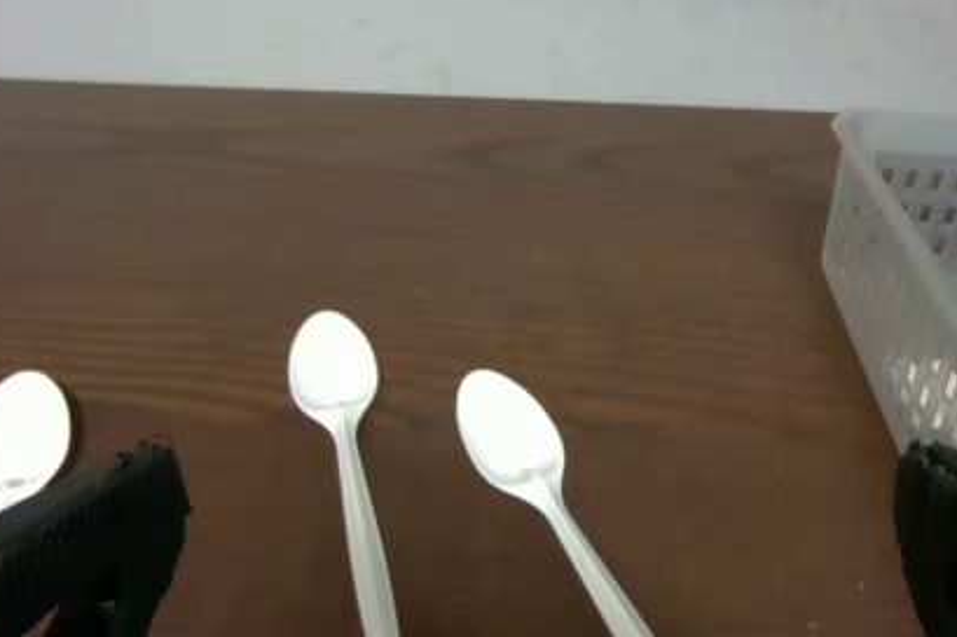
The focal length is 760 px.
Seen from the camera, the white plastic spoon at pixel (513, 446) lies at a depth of 30.9 cm.
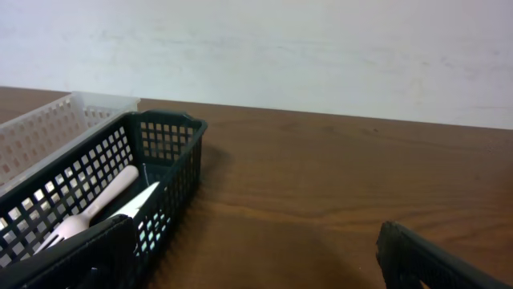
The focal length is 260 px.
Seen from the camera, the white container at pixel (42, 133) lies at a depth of 35.5 cm.
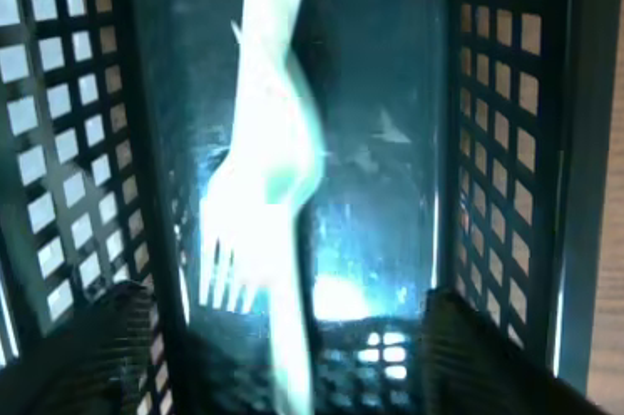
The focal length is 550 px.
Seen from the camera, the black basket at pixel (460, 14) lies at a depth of 16.0 cm.
